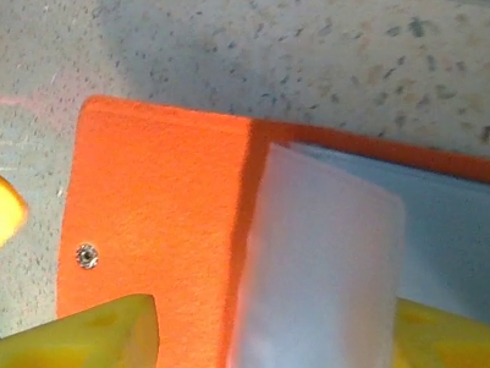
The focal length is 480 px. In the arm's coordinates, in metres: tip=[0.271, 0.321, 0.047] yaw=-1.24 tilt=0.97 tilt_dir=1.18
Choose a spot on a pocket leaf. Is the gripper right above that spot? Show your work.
Pocket leaf: at (315, 284)
Going straight down, the gripper lands at: (315, 304)
Error right in the image: about 0.000 m
Error up in the image: about 0.004 m
Image right, in the arm's axes = (cos(yaw), sin(yaw)) = (cos(-1.24), sin(-1.24)) = (0.325, -0.946)
Image up, in the arm's axes = (-sin(yaw), cos(yaw)) = (0.946, 0.325)
Move = error right * image right + error up * image up = 0.000 * (0.325, -0.946) + 0.004 * (0.946, 0.325) = (0.004, 0.001) m
Goal = tip + move = (0.271, 0.321) + (0.004, 0.001) = (0.275, 0.322) m
Length of the move = sqrt(0.004^2 + 0.001^2) = 0.004 m
Lined up (within 0.02 m)? 0.004 < 0.02, so yes
